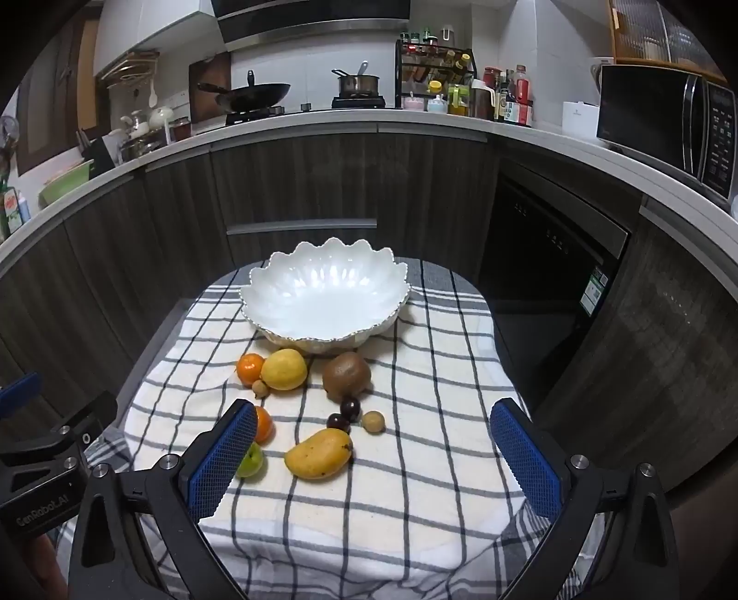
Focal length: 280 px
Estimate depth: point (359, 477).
280 mm
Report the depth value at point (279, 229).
974 mm
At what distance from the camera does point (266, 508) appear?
242 mm
